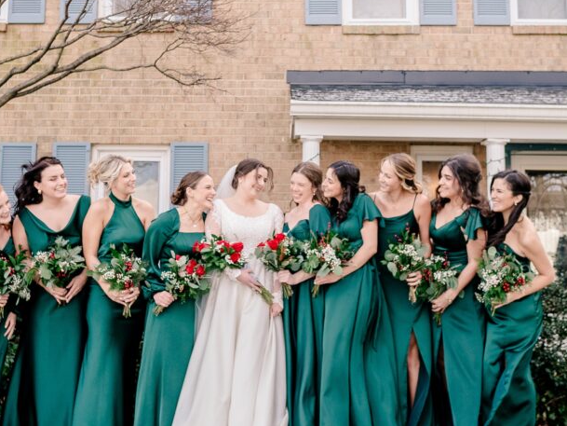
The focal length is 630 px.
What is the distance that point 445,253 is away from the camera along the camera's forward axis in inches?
180

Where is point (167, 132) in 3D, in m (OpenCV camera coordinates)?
(-1.52, -1.04, 8.18)

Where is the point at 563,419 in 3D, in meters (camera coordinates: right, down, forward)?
(2.35, 1.73, 5.41)

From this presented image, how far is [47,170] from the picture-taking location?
14.2ft

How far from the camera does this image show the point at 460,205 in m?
4.55

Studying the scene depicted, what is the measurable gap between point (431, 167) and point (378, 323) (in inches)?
173

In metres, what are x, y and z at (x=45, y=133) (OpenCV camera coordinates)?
(-3.11, -1.03, 8.14)

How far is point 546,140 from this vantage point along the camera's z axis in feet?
24.4

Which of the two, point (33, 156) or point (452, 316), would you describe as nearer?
point (452, 316)

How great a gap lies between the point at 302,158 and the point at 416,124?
151 cm

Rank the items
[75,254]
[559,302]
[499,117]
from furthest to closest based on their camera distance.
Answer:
[499,117], [559,302], [75,254]

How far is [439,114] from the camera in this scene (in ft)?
23.6

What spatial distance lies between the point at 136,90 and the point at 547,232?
5758mm

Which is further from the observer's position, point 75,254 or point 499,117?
point 499,117

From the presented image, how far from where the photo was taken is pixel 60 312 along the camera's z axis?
4.38 metres

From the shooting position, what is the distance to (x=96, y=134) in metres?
8.17

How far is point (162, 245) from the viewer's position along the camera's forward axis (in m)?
4.35

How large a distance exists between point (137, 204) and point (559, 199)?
615 centimetres

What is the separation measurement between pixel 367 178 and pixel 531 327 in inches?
160

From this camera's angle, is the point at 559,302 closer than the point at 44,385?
No

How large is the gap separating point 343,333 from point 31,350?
7.12ft

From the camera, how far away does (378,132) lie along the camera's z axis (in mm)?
7329

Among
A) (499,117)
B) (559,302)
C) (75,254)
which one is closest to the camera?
(75,254)
